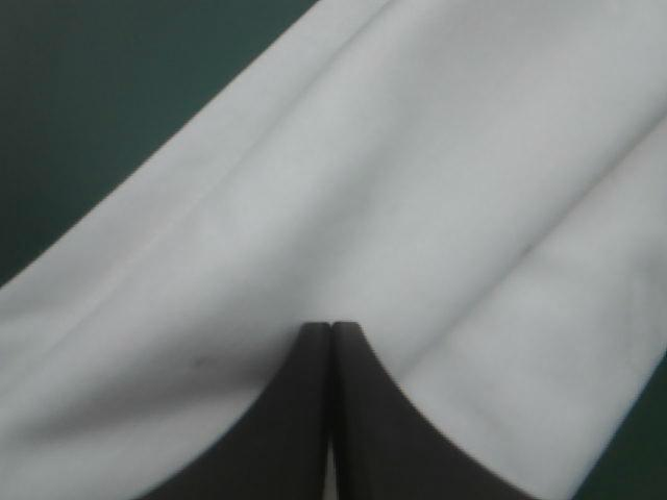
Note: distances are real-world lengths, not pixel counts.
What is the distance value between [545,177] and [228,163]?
3.23 inches

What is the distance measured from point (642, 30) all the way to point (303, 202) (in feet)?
0.36

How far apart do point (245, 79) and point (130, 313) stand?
0.198 feet

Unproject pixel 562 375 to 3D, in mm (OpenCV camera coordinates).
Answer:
(61, 40, 136)

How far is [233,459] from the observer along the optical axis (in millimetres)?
67

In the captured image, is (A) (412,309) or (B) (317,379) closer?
(B) (317,379)

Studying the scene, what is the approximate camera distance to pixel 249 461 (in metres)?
0.07

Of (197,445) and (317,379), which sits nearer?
(317,379)

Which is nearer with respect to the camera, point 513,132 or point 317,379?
point 317,379

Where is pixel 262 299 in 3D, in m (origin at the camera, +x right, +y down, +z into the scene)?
(-0.015, 0.017, 0.118)

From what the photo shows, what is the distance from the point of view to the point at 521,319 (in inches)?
5.33

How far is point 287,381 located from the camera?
8.9 cm

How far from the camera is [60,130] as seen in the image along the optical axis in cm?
11.5

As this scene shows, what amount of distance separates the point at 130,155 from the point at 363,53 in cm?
6.1

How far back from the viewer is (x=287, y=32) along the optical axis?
0.13 m

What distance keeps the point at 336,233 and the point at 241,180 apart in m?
0.03

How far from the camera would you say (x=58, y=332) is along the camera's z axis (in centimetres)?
11.4

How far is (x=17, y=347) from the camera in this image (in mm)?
111

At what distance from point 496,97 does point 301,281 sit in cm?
7.2

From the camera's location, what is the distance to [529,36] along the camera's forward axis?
14.2 cm

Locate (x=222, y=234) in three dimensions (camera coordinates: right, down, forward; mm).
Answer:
(-24, 2, 118)
